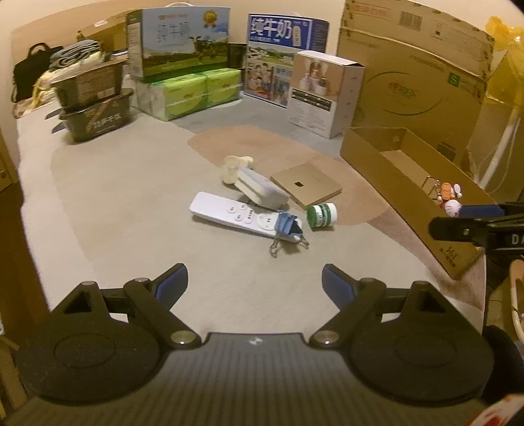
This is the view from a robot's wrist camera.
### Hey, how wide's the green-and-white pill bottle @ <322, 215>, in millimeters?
42 millimeters

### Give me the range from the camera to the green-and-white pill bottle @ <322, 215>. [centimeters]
31 centimeters

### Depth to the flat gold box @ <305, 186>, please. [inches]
15 inches

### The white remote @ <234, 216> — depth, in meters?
0.31 meters

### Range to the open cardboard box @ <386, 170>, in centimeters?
37 centimeters

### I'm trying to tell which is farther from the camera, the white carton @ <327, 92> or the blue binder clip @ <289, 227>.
The white carton

